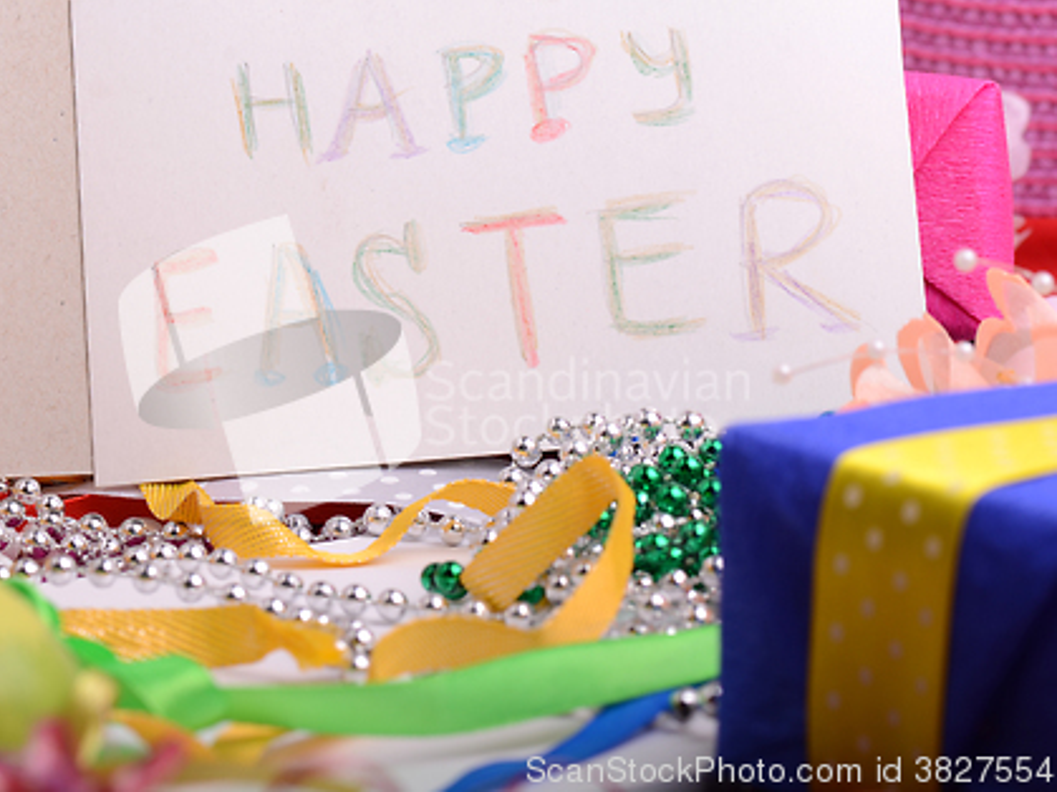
the pink gift box at <959, 192> camera depth	49 centimeters.
nearest pick (the surface at <596, 308>, the curled ribbon at <412, 636>)	The curled ribbon at <412, 636>.
the green ribbon at <420, 694> z distance from camera	30 centimeters.
the surface at <412, 127> depth estimate	45 centimeters.
the surface at <420, 652> camera range	33 centimeters.
the surface at <341, 268> depth	45 centimeters.
distance from the curled ribbon at <412, 636> to the pink gift box at <959, 192>	24 centimeters.
